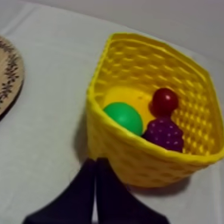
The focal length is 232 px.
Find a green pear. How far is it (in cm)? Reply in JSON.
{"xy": [123, 116], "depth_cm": 27.8}
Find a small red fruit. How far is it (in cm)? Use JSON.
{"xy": [164, 100], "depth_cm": 36.9}
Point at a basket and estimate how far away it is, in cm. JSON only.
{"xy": [136, 155], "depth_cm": 22.6}
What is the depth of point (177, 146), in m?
0.299
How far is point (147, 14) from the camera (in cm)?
56.7
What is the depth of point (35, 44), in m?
0.438
